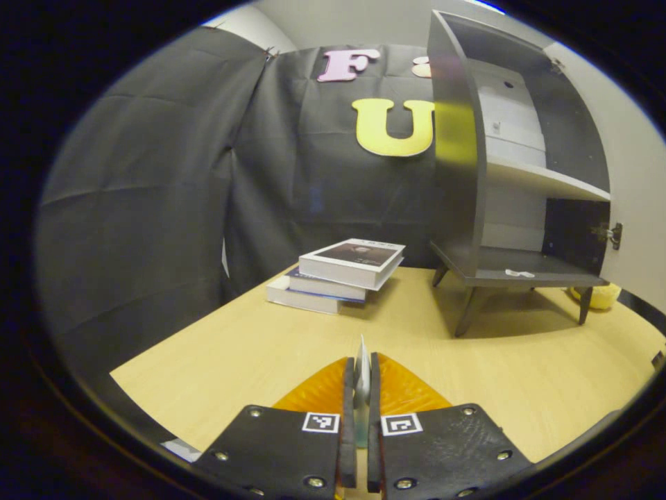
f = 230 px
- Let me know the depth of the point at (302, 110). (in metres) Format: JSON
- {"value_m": 0.721}
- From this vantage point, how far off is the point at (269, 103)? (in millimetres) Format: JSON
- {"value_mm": 726}
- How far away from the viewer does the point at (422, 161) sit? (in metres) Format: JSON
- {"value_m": 0.662}
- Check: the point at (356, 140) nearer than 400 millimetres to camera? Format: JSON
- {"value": false}
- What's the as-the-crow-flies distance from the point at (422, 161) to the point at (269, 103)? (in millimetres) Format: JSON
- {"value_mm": 697}
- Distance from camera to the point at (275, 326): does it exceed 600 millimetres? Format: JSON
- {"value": false}
